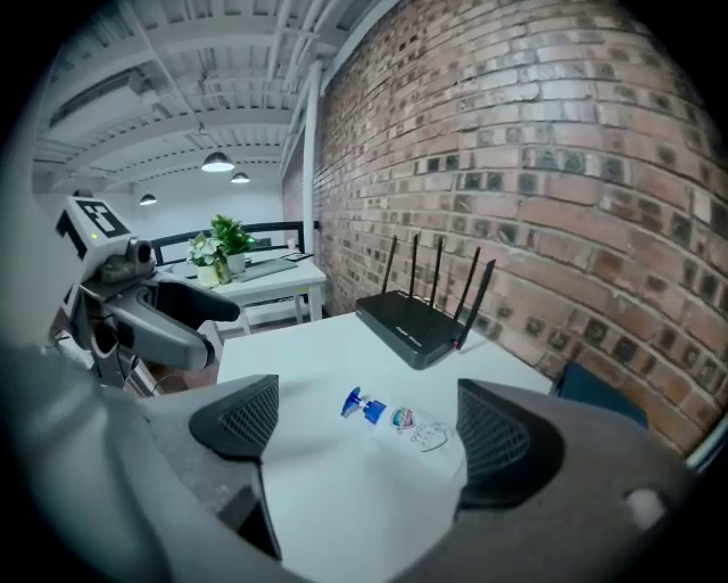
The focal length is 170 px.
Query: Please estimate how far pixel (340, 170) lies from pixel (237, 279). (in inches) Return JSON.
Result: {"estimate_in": 36.7}
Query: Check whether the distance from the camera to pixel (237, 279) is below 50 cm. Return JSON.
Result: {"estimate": false}
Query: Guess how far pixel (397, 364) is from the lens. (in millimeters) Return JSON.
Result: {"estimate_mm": 322}
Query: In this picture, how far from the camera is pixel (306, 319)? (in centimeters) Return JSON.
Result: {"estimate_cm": 176.7}
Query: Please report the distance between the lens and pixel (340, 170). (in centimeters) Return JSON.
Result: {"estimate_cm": 101.0}
